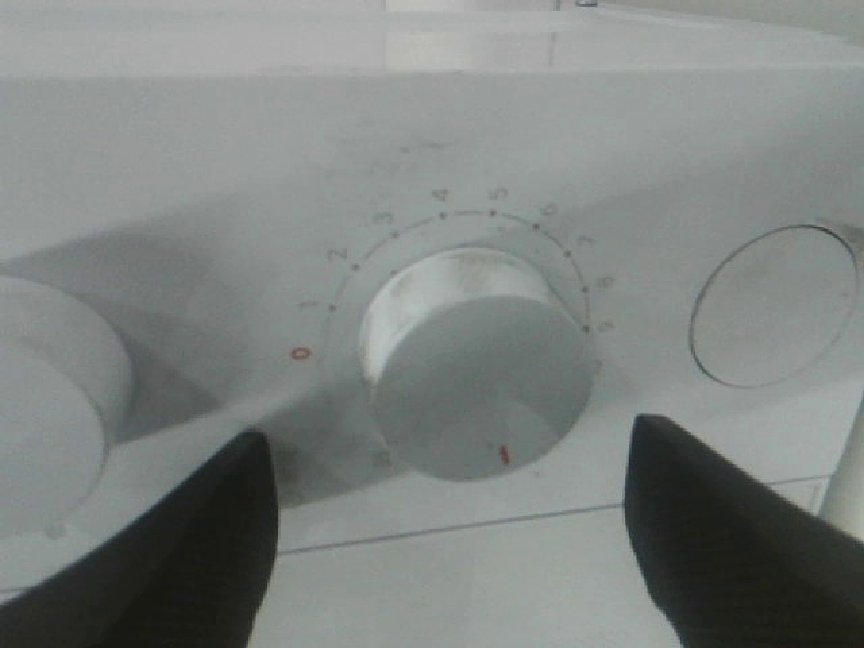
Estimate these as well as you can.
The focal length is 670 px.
How wide must the gripper open to fit around the timer knob, in cm? Use a full sentence.
The timer knob is roughly 3.5 cm across.
Find the depth of the timer knob. I need it in cm. Use a full sentence.
From the lens, the timer knob is about 10.6 cm away.
